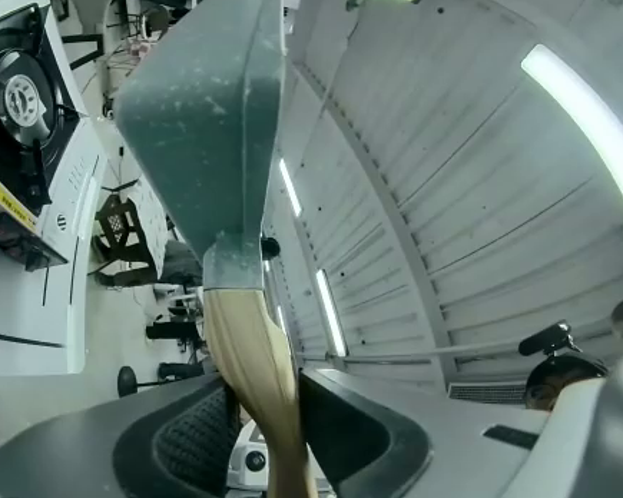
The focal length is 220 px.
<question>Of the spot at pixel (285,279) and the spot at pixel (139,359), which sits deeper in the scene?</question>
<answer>The spot at pixel (285,279).</answer>
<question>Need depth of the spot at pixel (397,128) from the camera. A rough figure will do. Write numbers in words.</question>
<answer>Seven feet.</answer>
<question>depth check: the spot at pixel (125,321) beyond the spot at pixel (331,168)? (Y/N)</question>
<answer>N.</answer>
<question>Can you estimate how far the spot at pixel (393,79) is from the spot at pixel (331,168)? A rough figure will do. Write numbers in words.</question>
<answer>Five feet.</answer>
